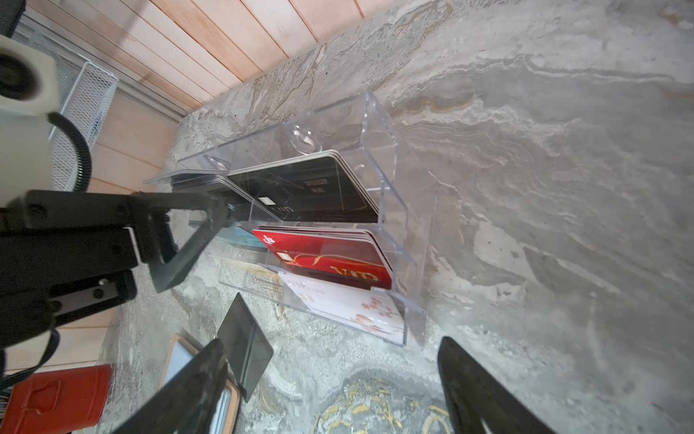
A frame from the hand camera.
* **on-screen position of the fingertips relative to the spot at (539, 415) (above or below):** above
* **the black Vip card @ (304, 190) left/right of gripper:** left
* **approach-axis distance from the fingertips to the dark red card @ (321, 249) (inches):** 1.9
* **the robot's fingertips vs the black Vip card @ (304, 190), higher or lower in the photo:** lower
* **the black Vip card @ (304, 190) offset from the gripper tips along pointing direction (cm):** 6.1
